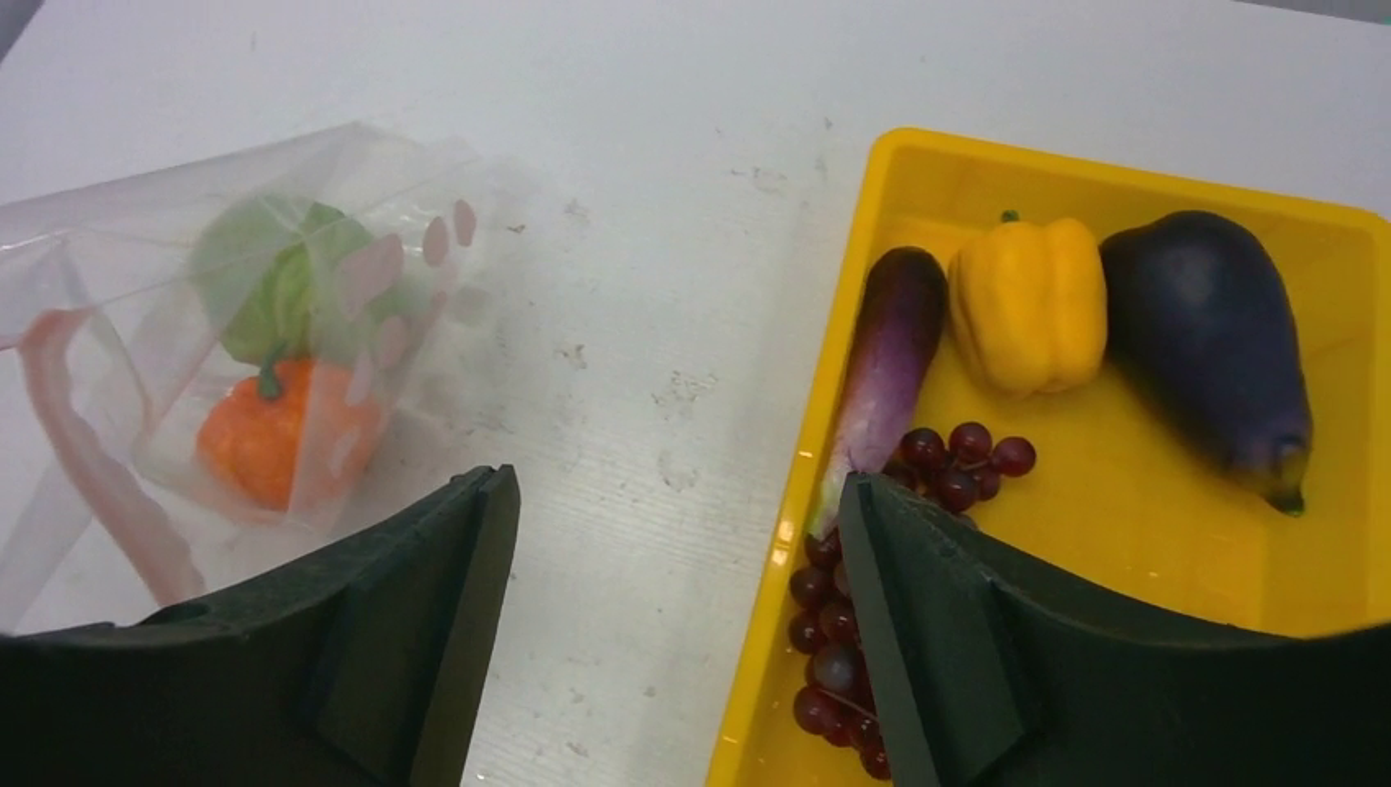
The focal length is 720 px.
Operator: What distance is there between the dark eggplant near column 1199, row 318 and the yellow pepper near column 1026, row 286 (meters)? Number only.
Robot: 0.077
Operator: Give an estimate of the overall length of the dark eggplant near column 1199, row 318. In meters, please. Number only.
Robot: 0.124
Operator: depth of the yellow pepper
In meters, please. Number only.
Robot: 0.330
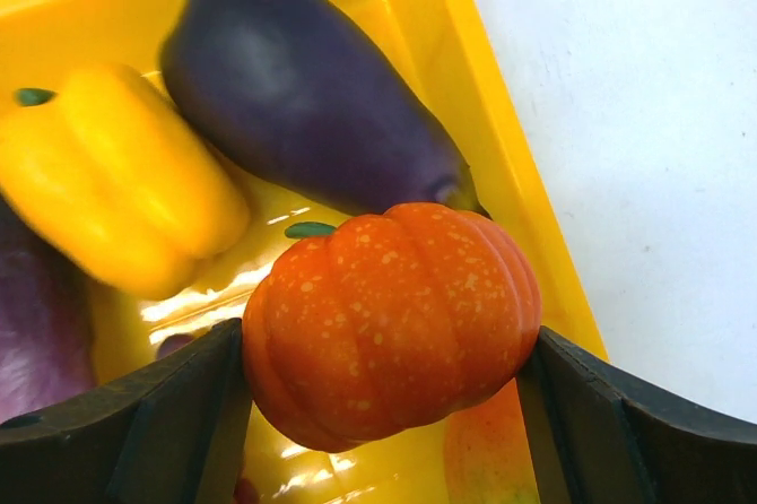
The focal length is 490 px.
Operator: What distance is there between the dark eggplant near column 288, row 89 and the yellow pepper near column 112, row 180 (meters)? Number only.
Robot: 0.069
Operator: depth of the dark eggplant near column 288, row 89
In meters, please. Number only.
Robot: 0.174
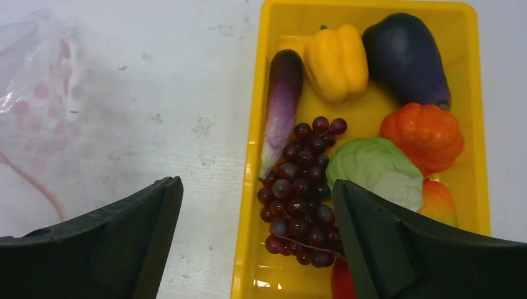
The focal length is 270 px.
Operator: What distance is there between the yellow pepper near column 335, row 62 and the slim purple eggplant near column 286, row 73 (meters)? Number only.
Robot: 0.057
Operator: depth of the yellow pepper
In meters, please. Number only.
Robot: 0.298
